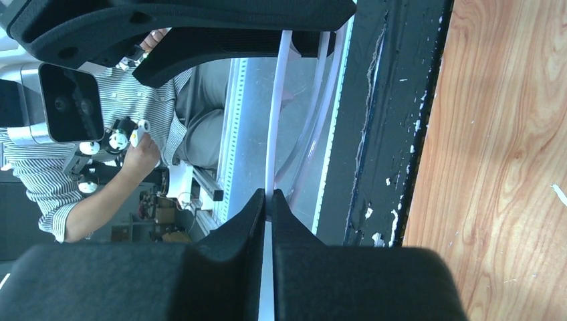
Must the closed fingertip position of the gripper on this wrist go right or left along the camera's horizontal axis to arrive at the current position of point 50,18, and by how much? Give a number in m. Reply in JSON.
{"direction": "left", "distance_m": 0.077}

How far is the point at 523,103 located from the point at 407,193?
11.8cm

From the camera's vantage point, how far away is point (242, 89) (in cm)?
66.4

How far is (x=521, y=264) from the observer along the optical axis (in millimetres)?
199

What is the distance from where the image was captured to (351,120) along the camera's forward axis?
348mm

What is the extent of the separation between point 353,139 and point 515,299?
20.4 cm

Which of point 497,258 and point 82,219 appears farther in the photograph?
point 82,219

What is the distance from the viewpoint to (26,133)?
0.14 meters

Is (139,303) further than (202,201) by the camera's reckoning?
No

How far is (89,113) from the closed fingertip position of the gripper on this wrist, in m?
0.12

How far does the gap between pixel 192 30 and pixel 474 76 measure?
0.22 meters

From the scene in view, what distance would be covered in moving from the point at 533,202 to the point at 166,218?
11.395ft

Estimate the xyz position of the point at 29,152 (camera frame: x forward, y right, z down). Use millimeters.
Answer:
(711, -627, -17)

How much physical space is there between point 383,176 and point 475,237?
10.2 cm

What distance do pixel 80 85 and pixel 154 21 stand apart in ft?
0.30

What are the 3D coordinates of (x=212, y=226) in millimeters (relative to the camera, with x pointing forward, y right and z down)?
(792, -189, 186)

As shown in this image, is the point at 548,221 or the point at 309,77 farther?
the point at 309,77

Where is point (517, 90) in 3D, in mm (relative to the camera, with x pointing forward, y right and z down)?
(206, 172, -49)

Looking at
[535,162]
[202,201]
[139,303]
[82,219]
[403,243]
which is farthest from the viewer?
[202,201]

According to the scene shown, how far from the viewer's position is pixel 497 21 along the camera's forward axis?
0.22m

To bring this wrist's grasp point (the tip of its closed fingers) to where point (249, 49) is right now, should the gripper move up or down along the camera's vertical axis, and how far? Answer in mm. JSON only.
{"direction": "up", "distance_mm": 81}

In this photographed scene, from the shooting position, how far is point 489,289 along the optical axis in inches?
8.45

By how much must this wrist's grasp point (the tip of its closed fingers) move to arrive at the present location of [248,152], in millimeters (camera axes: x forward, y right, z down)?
(466, -64, -34)

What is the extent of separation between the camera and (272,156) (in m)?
0.13

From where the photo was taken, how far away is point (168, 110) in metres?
0.94

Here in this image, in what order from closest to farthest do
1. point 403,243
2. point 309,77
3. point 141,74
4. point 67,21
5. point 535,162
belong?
1. point 67,21
2. point 141,74
3. point 535,162
4. point 403,243
5. point 309,77

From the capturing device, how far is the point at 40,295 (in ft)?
0.10
